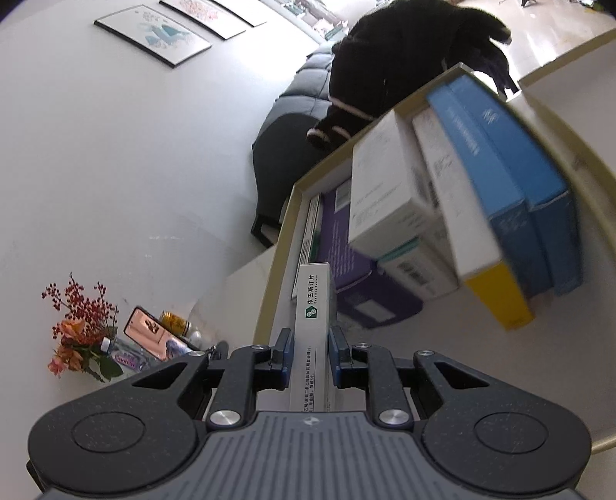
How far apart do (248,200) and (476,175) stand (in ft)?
3.848

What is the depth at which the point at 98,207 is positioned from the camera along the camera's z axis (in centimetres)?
74.6

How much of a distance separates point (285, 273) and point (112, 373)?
1.824 ft

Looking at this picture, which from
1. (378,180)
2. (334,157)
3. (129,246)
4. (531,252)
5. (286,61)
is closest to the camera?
(531,252)

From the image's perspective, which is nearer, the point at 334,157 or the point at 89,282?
the point at 334,157

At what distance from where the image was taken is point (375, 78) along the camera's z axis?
69.6cm

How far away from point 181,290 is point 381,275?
82.2 centimetres

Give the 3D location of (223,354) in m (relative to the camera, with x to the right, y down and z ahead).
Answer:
(-0.176, 0.177, 0.541)

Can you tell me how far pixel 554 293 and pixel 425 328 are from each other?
12.2 centimetres

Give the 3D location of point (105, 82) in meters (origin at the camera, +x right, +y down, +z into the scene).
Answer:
(-0.928, -0.830, 0.845)

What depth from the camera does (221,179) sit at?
1166 mm

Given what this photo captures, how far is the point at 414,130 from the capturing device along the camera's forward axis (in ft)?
0.842

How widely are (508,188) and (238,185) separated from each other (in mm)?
1217

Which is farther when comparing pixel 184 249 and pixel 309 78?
pixel 309 78

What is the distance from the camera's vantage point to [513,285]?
0.134m

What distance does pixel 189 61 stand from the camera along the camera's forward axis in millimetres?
1252

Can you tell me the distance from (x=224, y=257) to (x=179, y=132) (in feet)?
2.016

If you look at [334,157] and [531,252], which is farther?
[334,157]

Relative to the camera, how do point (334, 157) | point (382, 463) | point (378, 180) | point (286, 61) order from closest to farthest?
point (382, 463) → point (378, 180) → point (334, 157) → point (286, 61)

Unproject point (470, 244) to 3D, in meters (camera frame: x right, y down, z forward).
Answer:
(0.086, -0.012, 0.139)

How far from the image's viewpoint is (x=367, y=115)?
773 millimetres

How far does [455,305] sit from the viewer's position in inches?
9.04

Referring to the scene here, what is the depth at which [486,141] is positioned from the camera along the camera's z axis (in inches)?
5.66
